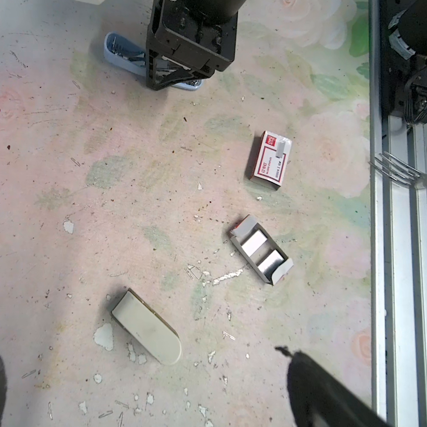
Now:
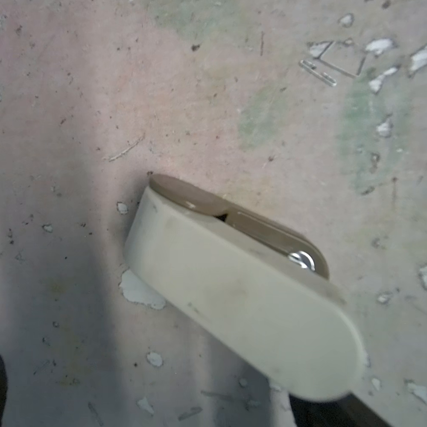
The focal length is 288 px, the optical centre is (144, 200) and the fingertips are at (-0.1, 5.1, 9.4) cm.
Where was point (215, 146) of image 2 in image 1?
[152, 285]
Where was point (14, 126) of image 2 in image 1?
[73, 246]
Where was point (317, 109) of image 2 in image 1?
[187, 285]
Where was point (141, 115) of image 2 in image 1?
[129, 264]
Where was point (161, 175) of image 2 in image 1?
[130, 289]
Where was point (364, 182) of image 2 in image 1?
[196, 315]
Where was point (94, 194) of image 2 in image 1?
[98, 287]
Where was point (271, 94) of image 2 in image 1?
[174, 274]
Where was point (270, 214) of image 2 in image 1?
[164, 318]
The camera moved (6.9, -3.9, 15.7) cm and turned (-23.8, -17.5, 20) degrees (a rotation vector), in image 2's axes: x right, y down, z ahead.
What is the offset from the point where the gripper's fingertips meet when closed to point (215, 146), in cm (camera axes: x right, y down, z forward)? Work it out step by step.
Same point in image 1: (152, 285)
Lens distortion: small, but non-square pixels can throw off triangulation
Depth by eye: about 10.1 cm
Right of the camera = (x - centre x) * depth / focal length = (215 - 144) * 10.1 / 288 = 2.5 cm
Down from the camera = (y - centre y) * depth / focal length = (146 - 200) * 10.1 / 288 = -1.9 cm
From the fingertips = (right, down, depth) - fingertips = (2.5, -1.9, 10.1) - (-0.1, 5.1, 9.4) = (2.6, -7.0, 0.7) cm
Is that point where the fingertips would close? no
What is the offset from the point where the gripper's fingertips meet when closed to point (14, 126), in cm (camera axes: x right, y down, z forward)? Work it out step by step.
Same point in image 1: (73, 246)
Lens distortion: small
With the camera's turn undone = (73, 246) rotated by (23.8, 17.5, -20) degrees = (160, 132)
Disparity in x = 160 - 14 = 146 px
Pixels from centre = 160 - 144 = 16 px
Depth = (focal length * move right - pixels from centre * move ahead) / disparity = (288 * 6.9 - 16 * 15.7) / 146 = (1987.2 - 251.2) / 146 = 1736 / 146 = 11.9 cm
Right of the camera: about -5.4 cm
Down from the camera: about -2.9 cm
From the fingertips = (right, down, depth) - fingertips = (-5.4, -2.9, 11.9) - (-0.1, 5.1, 9.4) = (-5.3, -8.0, 2.5) cm
Is that point where the fingertips would close? no
